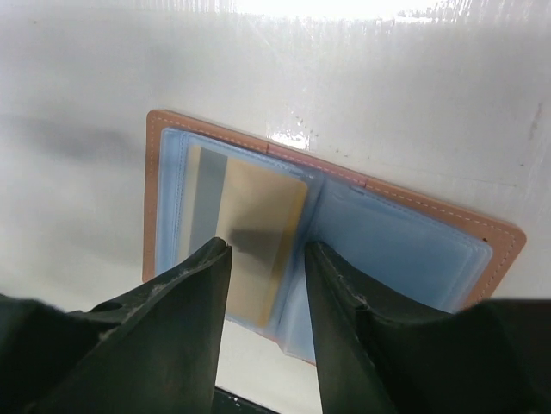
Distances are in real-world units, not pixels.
The straight-line distance between pixel (238,328) and pixel (306,358) is 0.042 metres.
Of pixel (306,358) and pixel (97,32), nearest the camera position is pixel (97,32).
The camera depth at pixel (276,260) is 0.159 metres.
From the camera's viewpoint, the closer of pixel (238,328) and pixel (23,232) is pixel (238,328).
